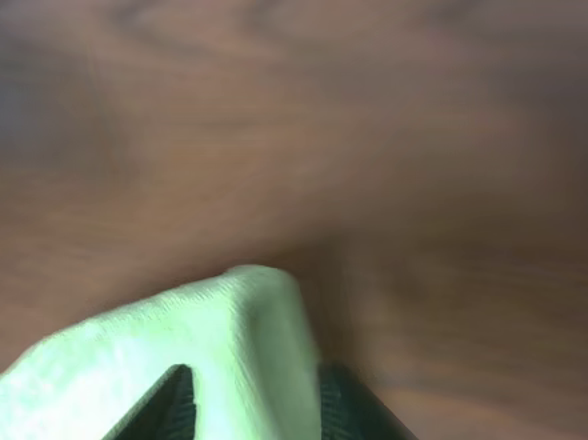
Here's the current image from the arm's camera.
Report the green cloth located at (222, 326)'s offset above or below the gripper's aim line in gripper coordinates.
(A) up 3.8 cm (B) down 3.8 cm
(B)
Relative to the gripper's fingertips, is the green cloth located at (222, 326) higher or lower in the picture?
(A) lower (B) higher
(B)
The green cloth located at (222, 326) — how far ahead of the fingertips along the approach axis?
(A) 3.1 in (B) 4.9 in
(A)
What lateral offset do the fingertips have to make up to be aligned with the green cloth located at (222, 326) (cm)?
left 1.3 cm
